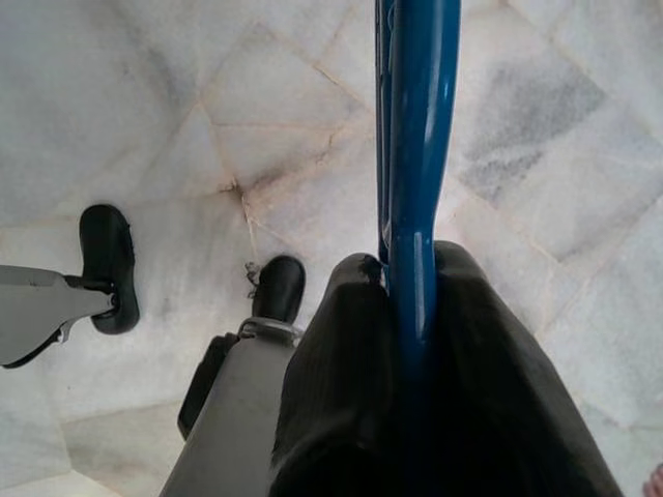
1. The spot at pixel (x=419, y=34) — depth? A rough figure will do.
6 centimeters
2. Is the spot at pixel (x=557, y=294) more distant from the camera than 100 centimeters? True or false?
False
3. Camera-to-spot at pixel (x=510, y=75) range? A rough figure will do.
64 centimeters
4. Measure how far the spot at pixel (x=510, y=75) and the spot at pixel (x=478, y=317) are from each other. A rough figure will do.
68 centimeters
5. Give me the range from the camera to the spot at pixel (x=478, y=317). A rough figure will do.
6 centimeters
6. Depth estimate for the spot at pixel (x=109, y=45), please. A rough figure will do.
59 centimeters
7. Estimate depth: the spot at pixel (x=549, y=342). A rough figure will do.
71 centimeters
